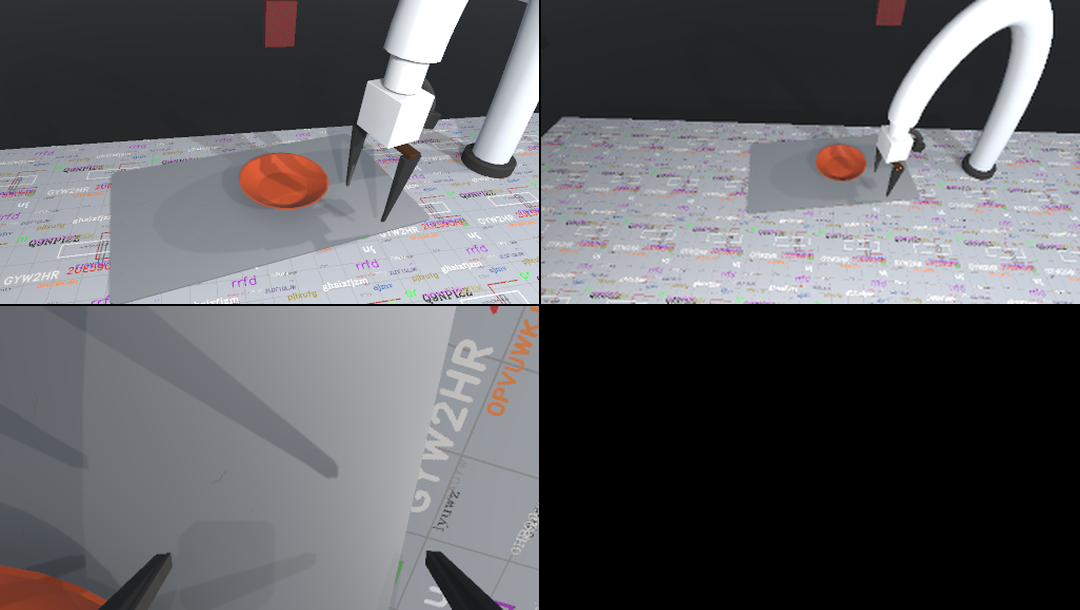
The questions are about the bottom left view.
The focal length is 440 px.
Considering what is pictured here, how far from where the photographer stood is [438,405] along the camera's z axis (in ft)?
0.487

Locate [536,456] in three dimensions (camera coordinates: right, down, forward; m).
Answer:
(0.095, -0.001, 0.149)

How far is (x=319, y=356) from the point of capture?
147 mm

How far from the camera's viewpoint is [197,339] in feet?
0.491

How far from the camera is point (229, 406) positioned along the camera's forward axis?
0.154m

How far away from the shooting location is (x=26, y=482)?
0.558ft

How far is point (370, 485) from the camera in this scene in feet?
0.510

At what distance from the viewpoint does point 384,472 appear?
0.505 ft

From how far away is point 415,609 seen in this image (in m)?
0.169

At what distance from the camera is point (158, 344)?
15.2cm

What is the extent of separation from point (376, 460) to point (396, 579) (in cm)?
5.1

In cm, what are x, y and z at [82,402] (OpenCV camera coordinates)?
(-6.4, -1.9, 16.0)

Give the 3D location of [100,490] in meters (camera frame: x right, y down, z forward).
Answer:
(-0.062, 0.012, 0.168)
